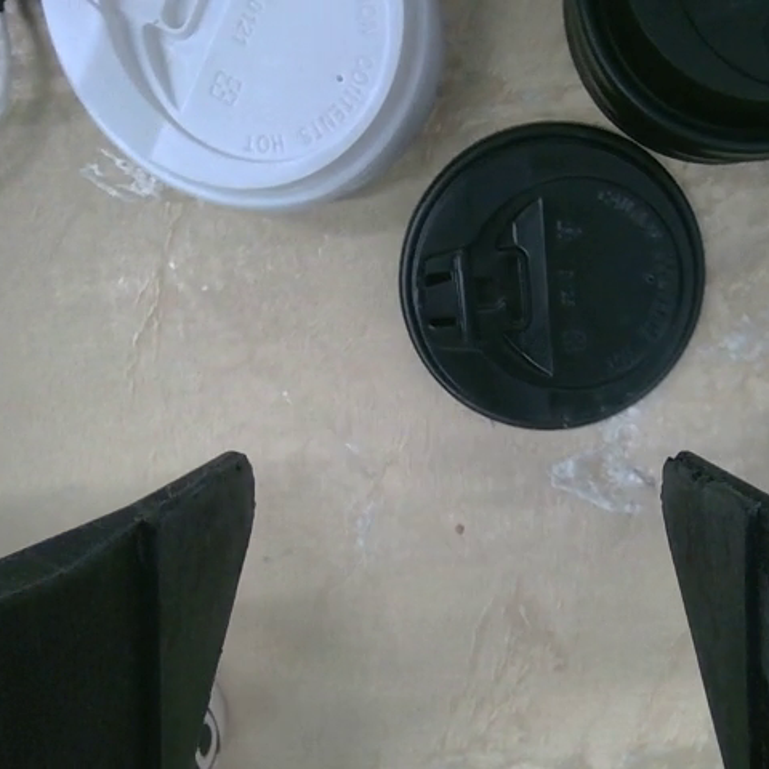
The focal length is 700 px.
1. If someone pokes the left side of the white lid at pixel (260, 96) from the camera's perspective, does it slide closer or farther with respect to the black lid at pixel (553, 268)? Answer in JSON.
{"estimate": "closer"}
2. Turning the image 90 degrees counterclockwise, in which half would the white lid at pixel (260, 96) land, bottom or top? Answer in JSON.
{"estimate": "bottom"}
